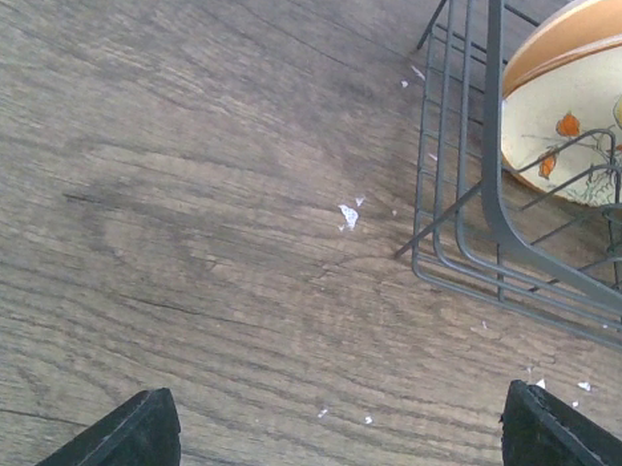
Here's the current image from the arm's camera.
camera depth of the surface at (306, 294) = 28.4 centimetres.
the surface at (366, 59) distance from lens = 36.5 centimetres.
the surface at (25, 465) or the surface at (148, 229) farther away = The surface at (148, 229).
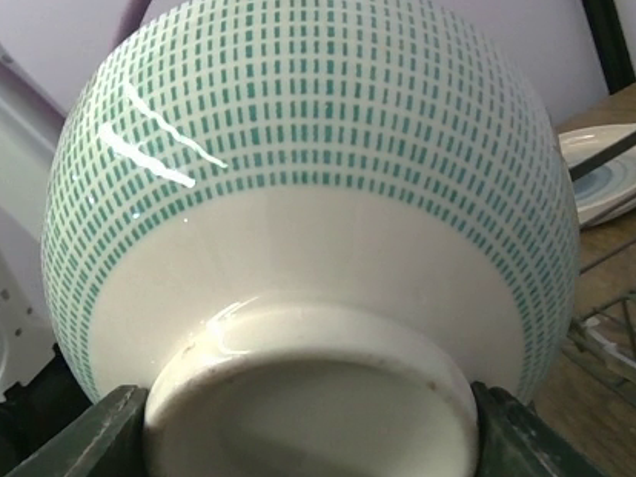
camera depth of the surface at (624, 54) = 82.7 centimetres.
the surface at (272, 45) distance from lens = 8.8 centimetres.
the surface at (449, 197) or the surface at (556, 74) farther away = The surface at (556, 74).
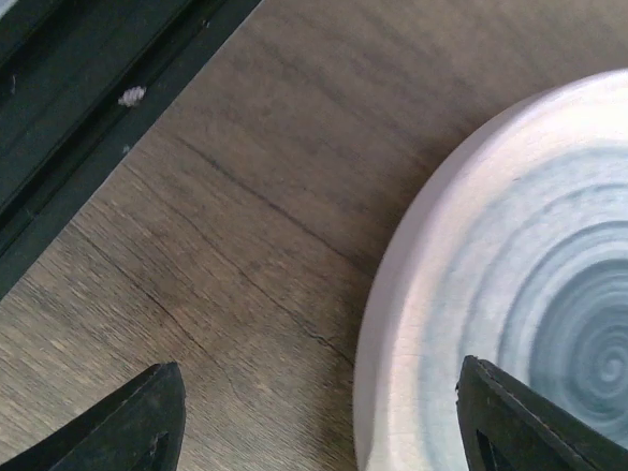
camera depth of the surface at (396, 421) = 11.3 centimetres.
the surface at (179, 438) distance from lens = 9.3 centimetres.
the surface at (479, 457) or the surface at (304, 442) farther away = The surface at (304, 442).
